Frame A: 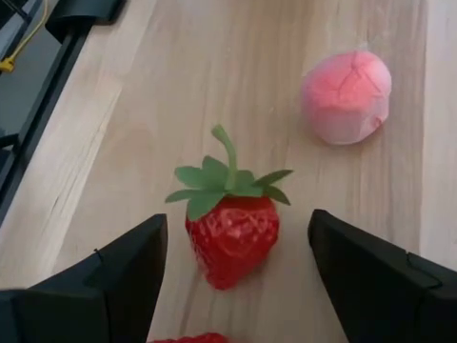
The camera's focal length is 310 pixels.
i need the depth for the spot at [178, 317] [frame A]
9.5 cm
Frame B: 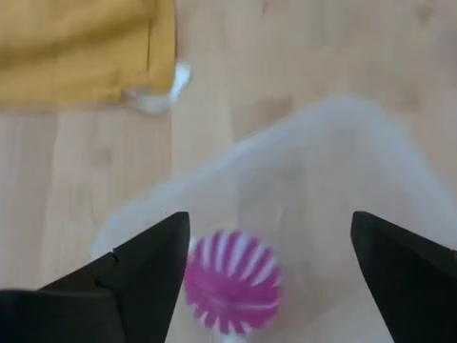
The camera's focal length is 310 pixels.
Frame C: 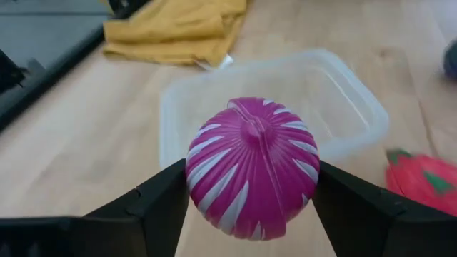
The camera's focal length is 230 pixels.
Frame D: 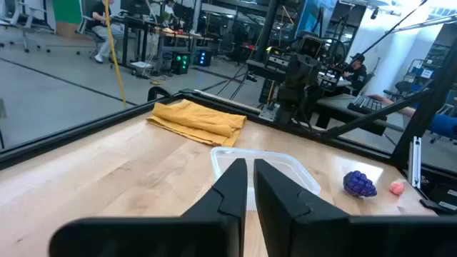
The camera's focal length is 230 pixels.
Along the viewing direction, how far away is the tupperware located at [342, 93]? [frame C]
26.3 cm
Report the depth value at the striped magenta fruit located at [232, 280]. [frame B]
15.7 cm
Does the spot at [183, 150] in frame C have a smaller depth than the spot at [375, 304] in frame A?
no
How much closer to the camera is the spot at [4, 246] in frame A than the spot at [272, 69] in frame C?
19.2 cm
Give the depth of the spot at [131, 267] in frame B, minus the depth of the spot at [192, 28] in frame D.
-511.3 cm
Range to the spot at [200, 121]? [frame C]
26.7 cm
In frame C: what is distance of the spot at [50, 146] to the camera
27.6 cm
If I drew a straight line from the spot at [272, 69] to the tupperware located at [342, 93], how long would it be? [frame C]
9.5 cm
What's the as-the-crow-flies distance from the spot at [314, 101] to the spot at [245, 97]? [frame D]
275.4 cm
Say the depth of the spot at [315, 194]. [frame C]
9.7 cm
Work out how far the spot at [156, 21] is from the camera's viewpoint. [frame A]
13.6 cm
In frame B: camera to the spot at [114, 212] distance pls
22.6 cm
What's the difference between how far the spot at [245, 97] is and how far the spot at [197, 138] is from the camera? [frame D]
322.7 cm
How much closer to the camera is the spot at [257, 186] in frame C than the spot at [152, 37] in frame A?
5.6 cm
